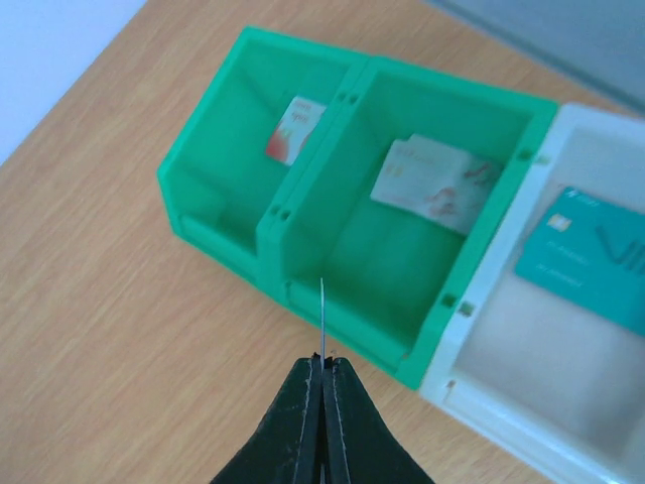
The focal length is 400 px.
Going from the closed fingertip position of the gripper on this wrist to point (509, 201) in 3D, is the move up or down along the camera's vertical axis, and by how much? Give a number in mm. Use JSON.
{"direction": "up", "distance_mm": 54}

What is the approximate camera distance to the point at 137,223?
41.1 centimetres

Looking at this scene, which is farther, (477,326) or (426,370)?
(477,326)

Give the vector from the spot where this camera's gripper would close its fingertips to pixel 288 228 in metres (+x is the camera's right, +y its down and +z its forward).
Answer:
(-0.020, -0.041, 0.156)

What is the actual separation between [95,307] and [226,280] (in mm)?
157

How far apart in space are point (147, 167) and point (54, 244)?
0.146 meters

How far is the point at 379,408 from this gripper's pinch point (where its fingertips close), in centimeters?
20.4

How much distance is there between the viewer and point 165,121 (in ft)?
1.434

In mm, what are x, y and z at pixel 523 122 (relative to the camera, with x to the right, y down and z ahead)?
(117, -67, 226)

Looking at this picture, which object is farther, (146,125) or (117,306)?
(146,125)

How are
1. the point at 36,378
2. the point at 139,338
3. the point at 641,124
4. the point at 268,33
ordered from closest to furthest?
1. the point at 641,124
2. the point at 268,33
3. the point at 139,338
4. the point at 36,378

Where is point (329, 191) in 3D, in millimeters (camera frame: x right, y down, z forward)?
(6, -33, 274)

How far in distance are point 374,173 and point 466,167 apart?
70 mm

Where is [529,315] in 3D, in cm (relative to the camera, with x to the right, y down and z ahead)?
(13.7, 4.9, 25.6)

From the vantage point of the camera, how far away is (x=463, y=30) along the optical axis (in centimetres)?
33.2

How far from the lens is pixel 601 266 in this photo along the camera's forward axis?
0.247m

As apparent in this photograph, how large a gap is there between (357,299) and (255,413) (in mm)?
120

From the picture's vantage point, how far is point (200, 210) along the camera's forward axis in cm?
34.7

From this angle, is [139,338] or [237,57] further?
[139,338]

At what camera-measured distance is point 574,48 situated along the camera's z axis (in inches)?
13.01

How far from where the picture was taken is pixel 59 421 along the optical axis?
0.377 metres

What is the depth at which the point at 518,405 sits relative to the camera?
0.244 meters

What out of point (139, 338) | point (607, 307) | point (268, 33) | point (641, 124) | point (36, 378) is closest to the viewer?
point (641, 124)

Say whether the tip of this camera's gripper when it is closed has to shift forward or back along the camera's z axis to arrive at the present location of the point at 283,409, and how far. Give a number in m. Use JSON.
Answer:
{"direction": "back", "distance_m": 0.027}

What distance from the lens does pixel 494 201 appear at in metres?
0.211

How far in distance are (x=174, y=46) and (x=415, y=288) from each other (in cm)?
40.1

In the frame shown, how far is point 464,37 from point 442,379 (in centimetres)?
27.6
